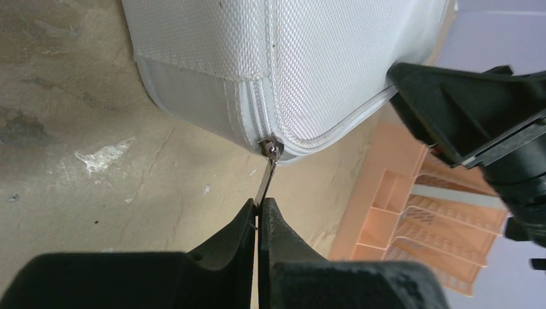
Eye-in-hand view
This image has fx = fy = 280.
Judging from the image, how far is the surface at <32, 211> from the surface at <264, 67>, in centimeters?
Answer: About 13 cm.
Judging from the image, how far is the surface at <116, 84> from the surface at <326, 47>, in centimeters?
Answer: About 11 cm.
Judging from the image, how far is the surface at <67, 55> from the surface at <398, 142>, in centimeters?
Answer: About 49 cm.
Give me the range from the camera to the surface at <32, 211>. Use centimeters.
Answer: Its depth is about 14 cm.
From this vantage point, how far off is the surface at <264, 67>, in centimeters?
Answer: The surface at <264, 67> sits about 10 cm away.
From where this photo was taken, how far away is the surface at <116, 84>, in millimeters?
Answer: 145 mm.
